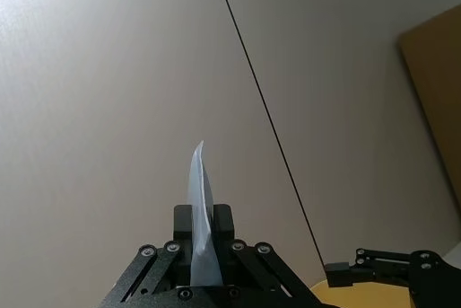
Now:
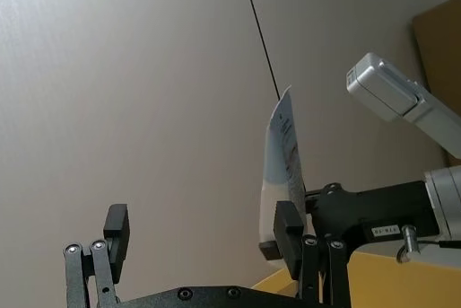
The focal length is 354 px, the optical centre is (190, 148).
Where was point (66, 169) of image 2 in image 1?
[59, 219]
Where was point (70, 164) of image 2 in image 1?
[63, 214]
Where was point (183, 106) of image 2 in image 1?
[176, 143]
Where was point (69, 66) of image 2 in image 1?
[57, 112]
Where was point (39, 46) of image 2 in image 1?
[25, 94]
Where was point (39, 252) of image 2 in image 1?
out of view
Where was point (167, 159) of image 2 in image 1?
[163, 199]
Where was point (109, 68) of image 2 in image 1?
[99, 111]
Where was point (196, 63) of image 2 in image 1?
[187, 98]
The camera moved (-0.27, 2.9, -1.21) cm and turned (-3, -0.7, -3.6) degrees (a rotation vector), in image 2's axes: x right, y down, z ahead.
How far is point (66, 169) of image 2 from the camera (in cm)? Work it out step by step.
In image 1: (59, 219)
Lens distortion: small
With the camera's turn undone = (59, 219) rotated by (3, 0.7, 3.6) degrees = (61, 192)
Parallax in y = 192 - 169 = 23 px
Pixels from centre = 192 - 148 = 44 px
Depth = (focal length × move down - pixels from centre × move ahead) / parallax = (354 × 2.9 - 44 × (-1.21)) / 23 = (1026.6 - (-53.24)) / 23 = 1079.84 / 23 = 46.9 cm
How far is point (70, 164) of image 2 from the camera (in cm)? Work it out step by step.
In image 1: (63, 214)
Lens distortion: small
With the camera's turn undone = (63, 214) rotated by (3, 0.7, 3.6) degrees = (66, 187)
Parallax in y = 187 - 164 = 23 px
Pixels from centre = 187 - 148 = 39 px
Depth = (focal length × move down - pixels from centre × move ahead) / parallax = (354 × 2.9 - 39 × (-1.21)) / 23 = (1026.6 - (-47.19)) / 23 = 1073.79 / 23 = 46.7 cm
